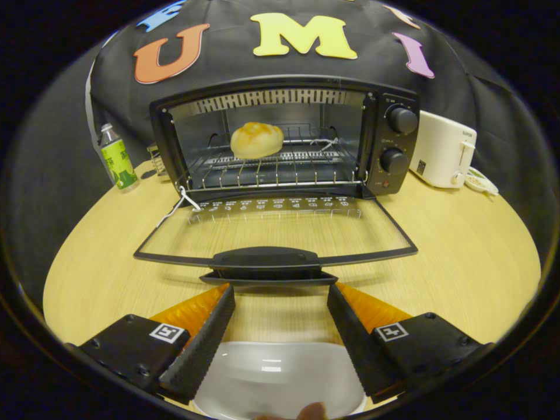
[request] What margin of depth does the bun at <256, 140> have over the door handle at <266, 258>?
[reply] 3.0 inches
[request] If you stretched a string from the door handle at <266, 258> straight to the bun at <256, 140>, how long would it be?
[reply] 6.2 inches
[request] In terms of depth, which comes first from the camera: the spot at <185, 293> or the spot at <298, 346>?
[reply] The spot at <298, 346>
